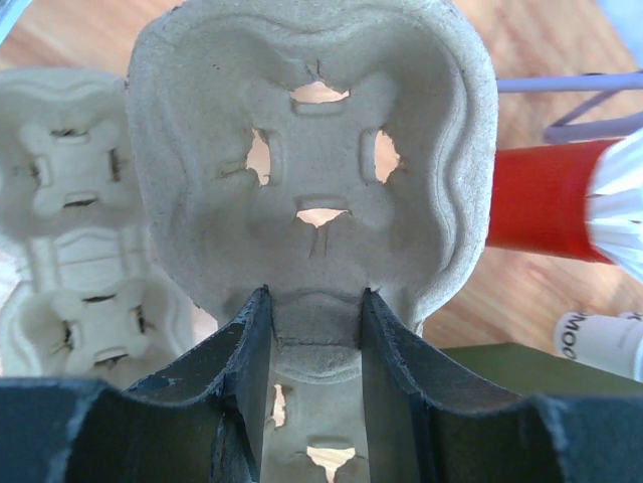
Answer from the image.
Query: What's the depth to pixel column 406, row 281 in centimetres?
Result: 14.0
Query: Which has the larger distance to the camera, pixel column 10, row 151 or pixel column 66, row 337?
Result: pixel column 66, row 337
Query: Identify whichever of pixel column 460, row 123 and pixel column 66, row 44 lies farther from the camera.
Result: pixel column 66, row 44
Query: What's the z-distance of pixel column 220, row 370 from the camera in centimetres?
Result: 8.0
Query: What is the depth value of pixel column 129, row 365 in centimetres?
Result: 29.4
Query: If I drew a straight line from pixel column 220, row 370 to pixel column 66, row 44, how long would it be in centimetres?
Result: 31.3
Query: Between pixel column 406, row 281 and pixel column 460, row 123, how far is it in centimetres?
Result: 5.1
